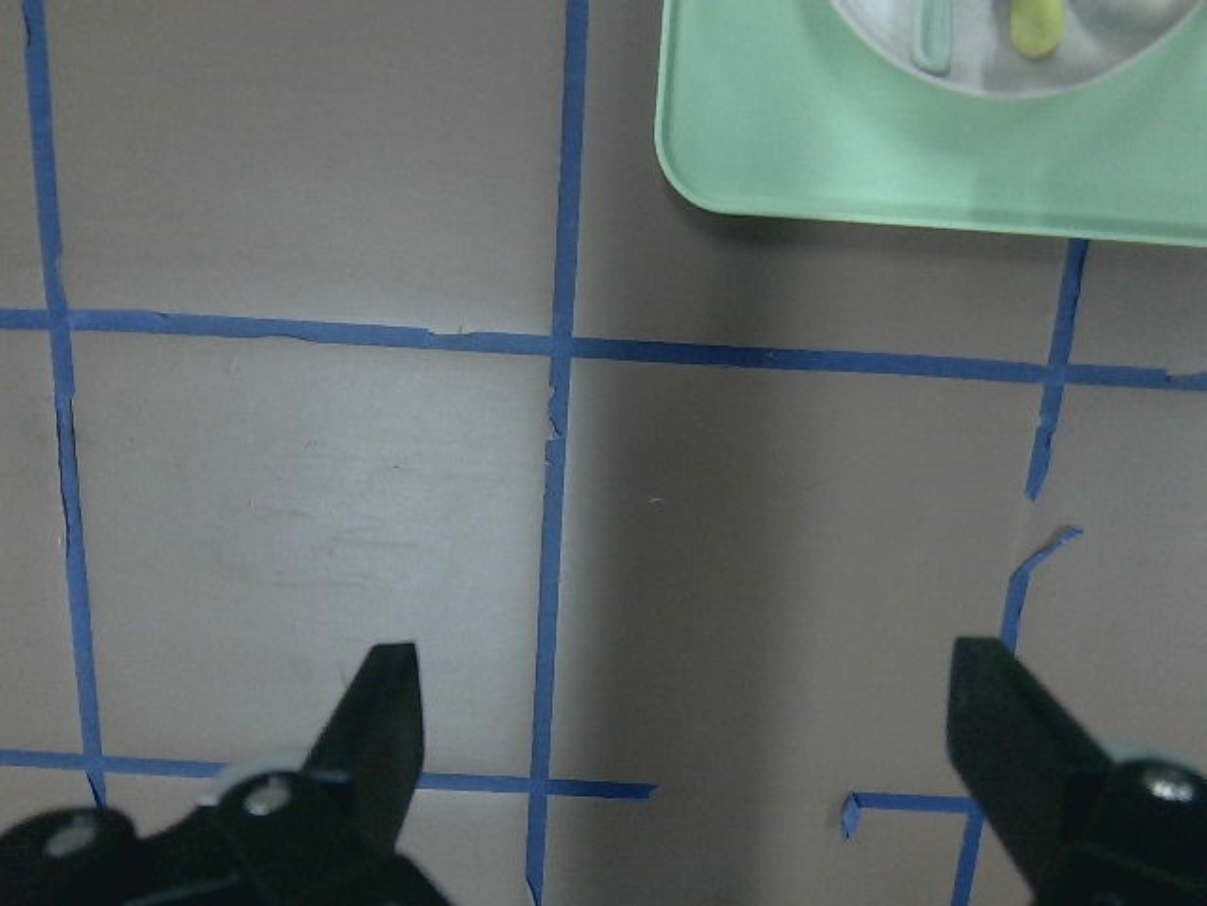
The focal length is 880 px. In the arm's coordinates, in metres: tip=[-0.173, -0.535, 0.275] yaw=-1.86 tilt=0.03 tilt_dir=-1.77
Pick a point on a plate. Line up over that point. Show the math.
Plate: pixel (1107, 33)
Going straight down, the gripper lands at: (640, 415)
Offset right in the picture: about 0.204 m
Offset up in the picture: about 0.167 m
Picture right, in the arm's axes = (cos(yaw), sin(yaw)) = (cos(-1.86), sin(-1.86)) = (-0.285, -0.958)
Picture up, in the arm's axes = (-sin(yaw), cos(yaw)) = (0.958, -0.285)
Move = offset right * picture right + offset up * picture up = 0.204 * (-0.285, -0.958) + 0.167 * (0.958, -0.285) = (0.102, -0.243) m
Target = tip + move = (-0.173, -0.535) + (0.102, -0.243) = (-0.071, -0.778) m
Distance to move = sqrt(0.102^2 + (-0.243)^2) = 0.264 m
Lined up before moving (within 0.02 m)? 0.264 >= 0.02, so no
